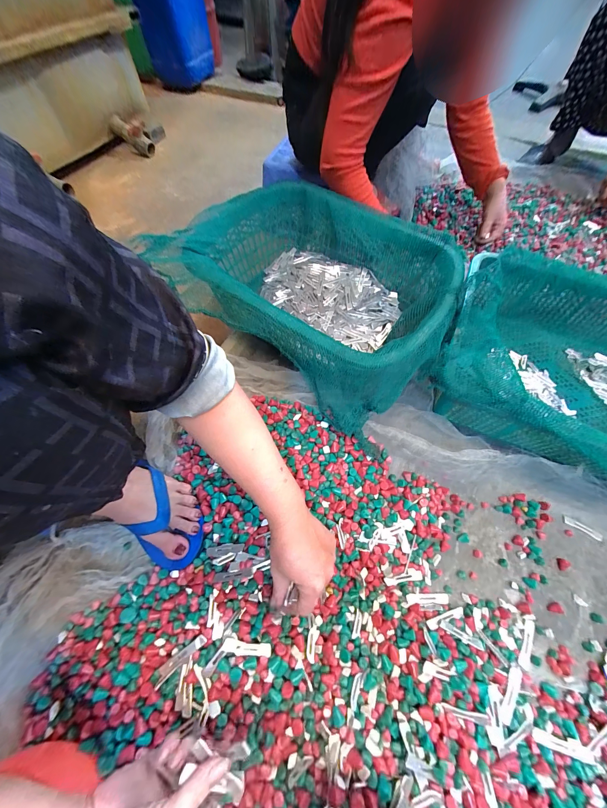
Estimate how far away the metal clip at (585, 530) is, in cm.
45.8
